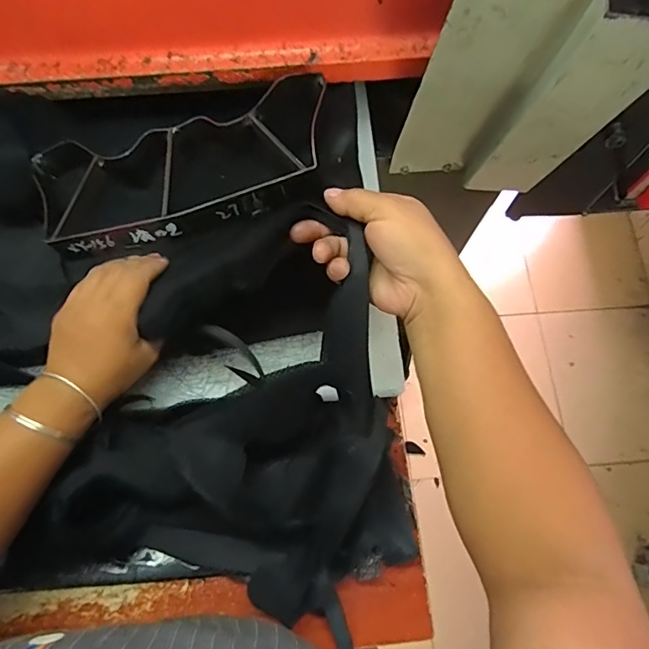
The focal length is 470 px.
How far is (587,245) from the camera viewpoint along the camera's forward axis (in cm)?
169.4

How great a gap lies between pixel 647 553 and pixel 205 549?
1.505 m

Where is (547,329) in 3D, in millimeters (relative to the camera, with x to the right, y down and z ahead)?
(776, 18, 1646)

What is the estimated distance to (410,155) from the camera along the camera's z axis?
1.941 feet

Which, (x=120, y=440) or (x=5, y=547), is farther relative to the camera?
(x=120, y=440)

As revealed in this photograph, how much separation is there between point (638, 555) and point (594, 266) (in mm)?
925

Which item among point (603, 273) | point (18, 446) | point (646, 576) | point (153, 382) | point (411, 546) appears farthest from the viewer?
point (603, 273)

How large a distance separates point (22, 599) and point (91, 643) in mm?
239

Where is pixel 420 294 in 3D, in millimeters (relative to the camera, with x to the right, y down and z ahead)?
(67, -21, 334)

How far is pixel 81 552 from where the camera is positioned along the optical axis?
0.409 meters

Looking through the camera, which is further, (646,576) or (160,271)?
(646,576)

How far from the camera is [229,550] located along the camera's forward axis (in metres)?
0.413

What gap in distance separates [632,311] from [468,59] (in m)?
1.460

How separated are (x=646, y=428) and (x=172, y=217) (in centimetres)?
160.4

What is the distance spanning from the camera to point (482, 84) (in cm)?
45.5

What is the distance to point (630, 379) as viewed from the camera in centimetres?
148.7

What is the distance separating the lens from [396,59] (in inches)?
18.60

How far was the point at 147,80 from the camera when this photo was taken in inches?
18.44

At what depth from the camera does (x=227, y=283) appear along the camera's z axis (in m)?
0.382

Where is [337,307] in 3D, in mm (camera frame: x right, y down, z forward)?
(10, -13, 367)

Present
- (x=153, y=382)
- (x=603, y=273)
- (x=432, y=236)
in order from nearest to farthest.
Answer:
1. (x=432, y=236)
2. (x=153, y=382)
3. (x=603, y=273)

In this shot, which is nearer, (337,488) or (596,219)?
(337,488)

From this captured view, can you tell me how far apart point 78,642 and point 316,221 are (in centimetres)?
30.3
